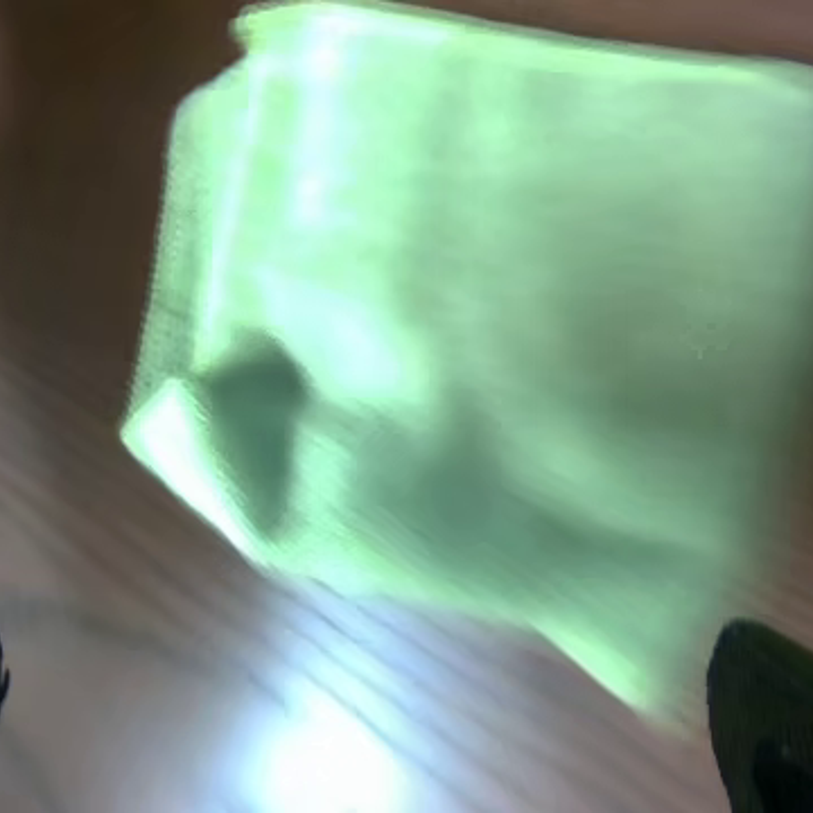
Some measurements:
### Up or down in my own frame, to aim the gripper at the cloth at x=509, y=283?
up

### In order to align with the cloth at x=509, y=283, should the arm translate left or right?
right

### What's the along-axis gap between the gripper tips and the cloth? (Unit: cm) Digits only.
10.1

